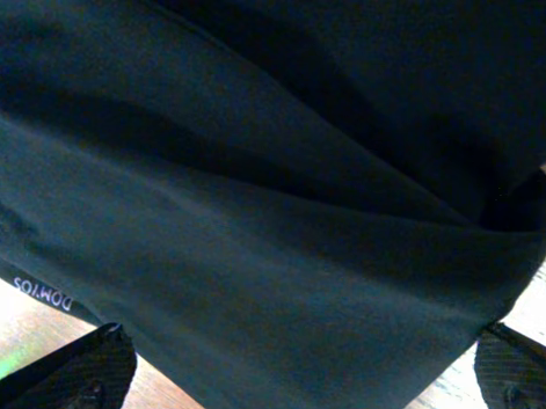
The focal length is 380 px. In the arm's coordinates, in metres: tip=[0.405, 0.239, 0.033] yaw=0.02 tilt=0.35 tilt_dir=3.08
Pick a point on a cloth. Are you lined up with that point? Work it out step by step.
Cloth: pixel (238, 167)
Spot straight below the gripper: (330, 290)
Offset right in the image ≈ -0.032 m
Offset up in the image ≈ 0.035 m
Image right, in the arm's axes = (cos(yaw), sin(yaw)) = (cos(0.02), sin(0.02)) = (1.000, 0.020)
Image up, in the arm's axes = (-sin(yaw), cos(yaw)) = (-0.020, 1.000)
Move = offset right · image right + offset up · image up = -0.032 · (1.000, 0.020) + 0.035 · (-0.020, 1.000) = (-0.033, 0.034) m
Target = tip + move = (0.405, 0.239) + (-0.033, 0.034) = (0.372, 0.273) m
Distance to move = √((-0.033)² + 0.034²) = 0.047 m
Lined up (within 0.02 m)? 0.047 ≥ 0.02, so no
